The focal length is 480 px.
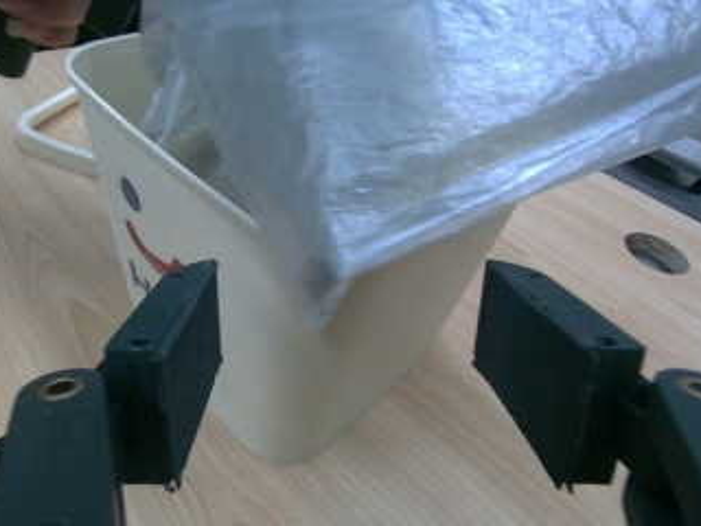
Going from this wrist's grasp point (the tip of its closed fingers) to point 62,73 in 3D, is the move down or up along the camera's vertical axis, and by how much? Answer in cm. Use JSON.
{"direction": "up", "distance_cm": 19.6}

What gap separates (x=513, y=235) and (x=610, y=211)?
115 millimetres

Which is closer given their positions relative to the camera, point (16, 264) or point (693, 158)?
point (16, 264)

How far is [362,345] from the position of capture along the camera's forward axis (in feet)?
0.590

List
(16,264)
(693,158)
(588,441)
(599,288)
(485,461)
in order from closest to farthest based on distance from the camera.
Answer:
(588,441)
(485,461)
(16,264)
(599,288)
(693,158)

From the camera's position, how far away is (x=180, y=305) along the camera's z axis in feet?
0.261

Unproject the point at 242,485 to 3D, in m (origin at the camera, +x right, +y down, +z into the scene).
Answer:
(-0.049, 0.100, 0.211)

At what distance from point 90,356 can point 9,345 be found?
0.142 feet

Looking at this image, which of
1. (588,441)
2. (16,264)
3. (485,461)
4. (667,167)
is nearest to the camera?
(588,441)

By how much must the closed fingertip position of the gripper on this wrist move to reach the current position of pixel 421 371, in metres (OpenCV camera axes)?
(0.041, 0.055, 0.163)

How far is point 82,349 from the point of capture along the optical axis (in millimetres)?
242

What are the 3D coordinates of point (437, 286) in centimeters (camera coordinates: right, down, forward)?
(3.7, 1.0, 21.4)

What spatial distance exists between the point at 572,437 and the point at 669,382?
16 mm

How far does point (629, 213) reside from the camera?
0.443 metres

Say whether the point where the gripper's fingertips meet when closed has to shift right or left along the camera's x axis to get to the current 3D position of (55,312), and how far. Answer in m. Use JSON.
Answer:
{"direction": "left", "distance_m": 0.166}

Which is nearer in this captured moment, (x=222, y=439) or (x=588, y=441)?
(x=588, y=441)

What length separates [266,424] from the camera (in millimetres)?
199

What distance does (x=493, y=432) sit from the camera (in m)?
0.257

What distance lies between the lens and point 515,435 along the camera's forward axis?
25.8 centimetres

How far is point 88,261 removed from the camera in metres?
0.286

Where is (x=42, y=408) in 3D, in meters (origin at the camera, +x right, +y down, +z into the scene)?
(-0.039, 0.019, 0.057)

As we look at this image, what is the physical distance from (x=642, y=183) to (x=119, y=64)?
1.911 m

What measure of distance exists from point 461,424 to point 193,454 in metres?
0.137

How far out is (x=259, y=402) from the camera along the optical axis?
19.2 centimetres

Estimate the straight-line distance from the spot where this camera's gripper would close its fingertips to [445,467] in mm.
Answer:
163

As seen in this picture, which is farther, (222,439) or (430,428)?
(430,428)

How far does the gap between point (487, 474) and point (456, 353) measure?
0.071 m
